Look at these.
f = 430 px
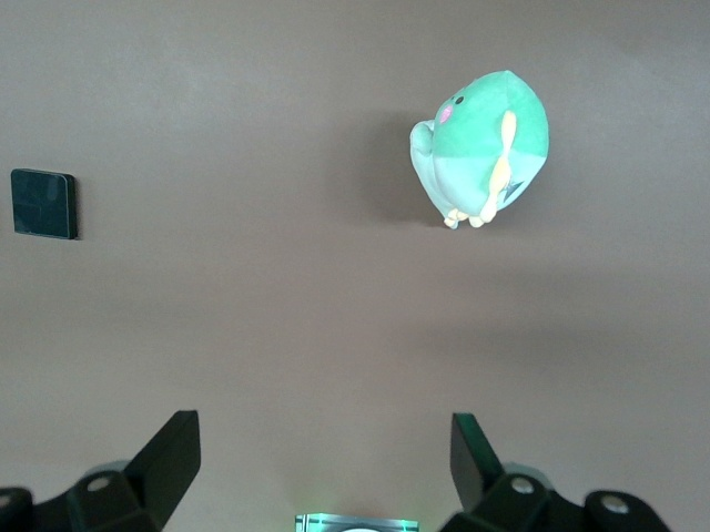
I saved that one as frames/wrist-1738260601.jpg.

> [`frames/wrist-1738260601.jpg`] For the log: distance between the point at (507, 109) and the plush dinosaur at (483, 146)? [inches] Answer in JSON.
{"value_in": 1.4}
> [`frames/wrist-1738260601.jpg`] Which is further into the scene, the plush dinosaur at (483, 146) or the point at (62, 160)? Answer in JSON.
{"value": "point at (62, 160)"}
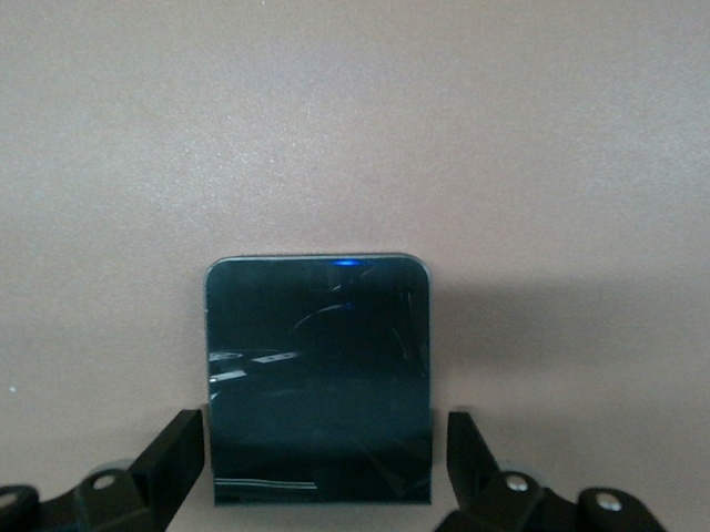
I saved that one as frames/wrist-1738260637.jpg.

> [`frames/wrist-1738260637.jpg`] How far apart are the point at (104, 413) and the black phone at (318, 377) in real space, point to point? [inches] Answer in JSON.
{"value_in": 3.2}
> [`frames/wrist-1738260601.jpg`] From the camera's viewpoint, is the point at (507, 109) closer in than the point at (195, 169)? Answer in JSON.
{"value": true}
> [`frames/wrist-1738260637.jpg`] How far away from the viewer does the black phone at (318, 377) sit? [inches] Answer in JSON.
{"value_in": 5.5}
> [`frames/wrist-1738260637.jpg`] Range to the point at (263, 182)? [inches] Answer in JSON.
{"value_in": 5.8}
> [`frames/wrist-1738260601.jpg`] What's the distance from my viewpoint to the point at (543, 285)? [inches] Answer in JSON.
{"value_in": 22.6}
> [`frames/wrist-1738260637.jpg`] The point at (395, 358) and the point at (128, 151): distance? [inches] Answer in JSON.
{"value_in": 4.6}
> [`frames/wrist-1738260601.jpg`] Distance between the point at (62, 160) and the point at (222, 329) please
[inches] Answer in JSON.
{"value_in": 11.8}
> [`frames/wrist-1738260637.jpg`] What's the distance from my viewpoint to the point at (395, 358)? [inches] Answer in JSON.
{"value_in": 5.5}
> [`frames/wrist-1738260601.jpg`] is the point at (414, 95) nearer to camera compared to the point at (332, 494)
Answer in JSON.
{"value": true}
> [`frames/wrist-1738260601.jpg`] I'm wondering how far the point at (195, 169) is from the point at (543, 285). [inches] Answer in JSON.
{"value_in": 18.9}
